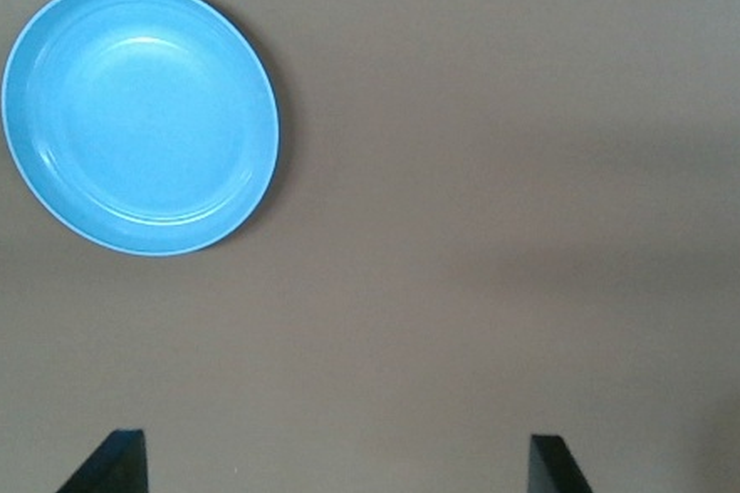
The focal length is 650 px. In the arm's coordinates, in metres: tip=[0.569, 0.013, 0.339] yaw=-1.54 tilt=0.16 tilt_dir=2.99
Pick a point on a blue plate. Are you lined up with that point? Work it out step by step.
Blue plate: pixel (140, 118)
Where the gripper would land: (380, 170)
Error right in the picture ≈ -0.176 m
Error up in the picture ≈ 0.041 m
Picture right, in the arm's axes = (cos(yaw), sin(yaw)) = (cos(-1.54), sin(-1.54)) = (0.031, -1.000)
Picture up, in the arm's axes = (-sin(yaw), cos(yaw)) = (1.000, 0.031)
Move = error right × picture right + error up × picture up = -0.176 × (0.031, -1.000) + 0.041 × (1.000, 0.031) = (0.036, 0.177) m
New position = tip + move = (0.569, 0.013) + (0.036, 0.177) = (0.605, 0.190) m
Distance to move = √(0.036² + 0.177²) = 0.181 m
Lined up (within 0.02 m)? 0.181 ≥ 0.02, so no
